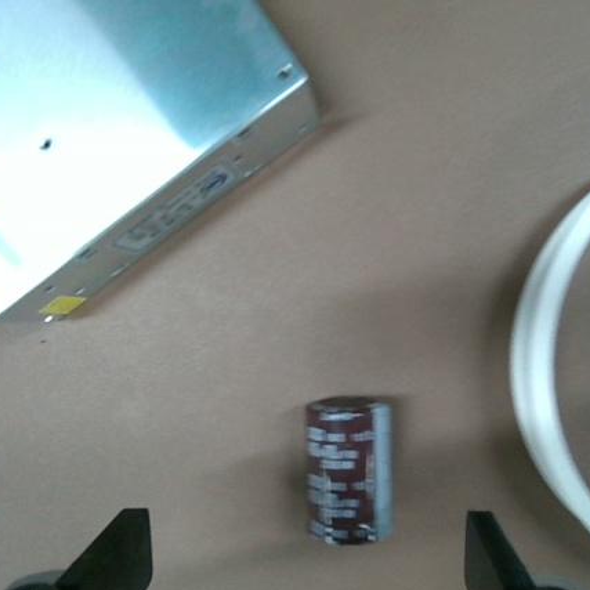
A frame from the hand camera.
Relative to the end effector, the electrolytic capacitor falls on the right.
